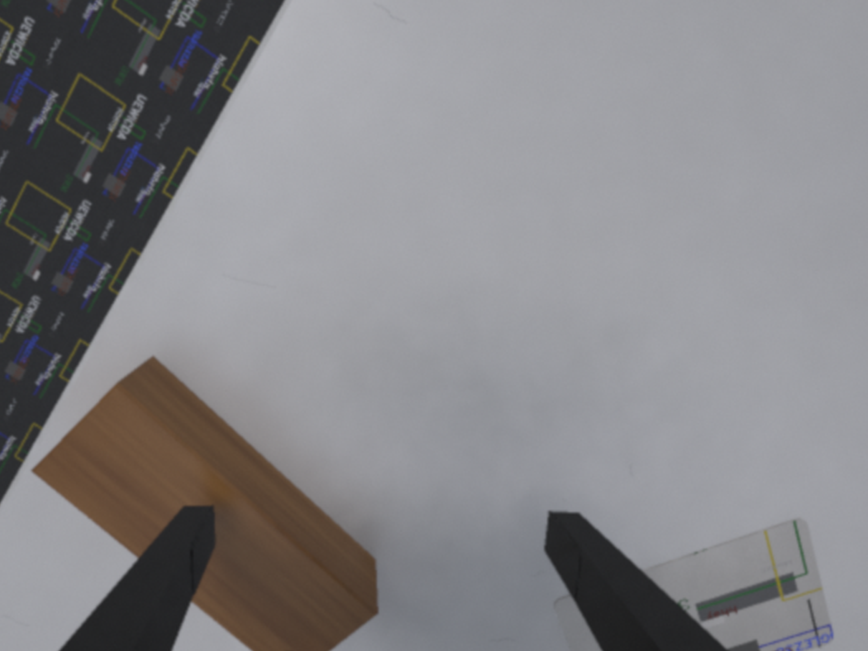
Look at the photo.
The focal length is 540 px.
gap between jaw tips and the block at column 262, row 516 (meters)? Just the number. 0.033
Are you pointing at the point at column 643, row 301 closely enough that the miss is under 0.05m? no
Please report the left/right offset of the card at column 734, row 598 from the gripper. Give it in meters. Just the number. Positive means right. 0.123
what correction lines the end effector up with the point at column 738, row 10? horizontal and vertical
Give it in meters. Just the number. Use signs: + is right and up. [0.091, 0.129]
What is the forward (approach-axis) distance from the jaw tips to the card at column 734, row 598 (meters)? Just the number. 0.034
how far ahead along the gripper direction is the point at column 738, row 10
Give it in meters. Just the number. 0.028
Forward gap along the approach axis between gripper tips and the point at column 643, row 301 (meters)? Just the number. 0.031
